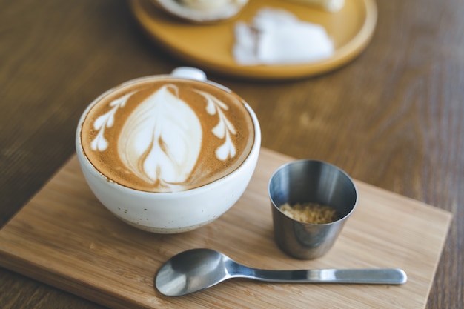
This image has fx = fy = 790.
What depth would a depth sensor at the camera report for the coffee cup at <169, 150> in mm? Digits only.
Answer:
449
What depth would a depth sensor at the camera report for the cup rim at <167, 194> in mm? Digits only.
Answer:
420
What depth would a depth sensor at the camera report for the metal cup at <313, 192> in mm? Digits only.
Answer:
493
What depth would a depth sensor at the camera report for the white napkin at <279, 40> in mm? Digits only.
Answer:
660
